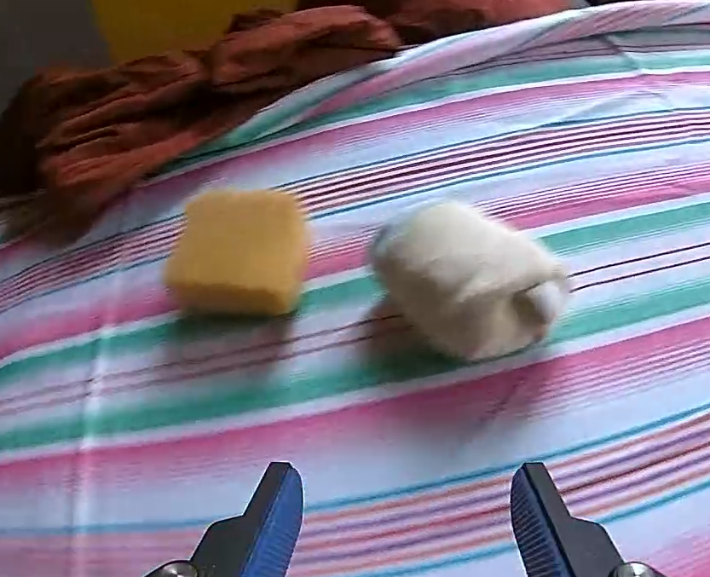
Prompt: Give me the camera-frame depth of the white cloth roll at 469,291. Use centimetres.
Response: The camera is 18.2 cm from the white cloth roll at 469,291.

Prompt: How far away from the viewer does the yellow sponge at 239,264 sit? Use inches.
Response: Close to 8.8 in.

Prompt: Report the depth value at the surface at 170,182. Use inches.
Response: Approximately 12.7 in.

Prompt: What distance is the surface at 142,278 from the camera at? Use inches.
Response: 11.0 in.

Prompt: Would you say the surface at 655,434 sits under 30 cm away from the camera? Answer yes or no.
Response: yes

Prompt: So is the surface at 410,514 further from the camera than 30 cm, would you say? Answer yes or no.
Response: no

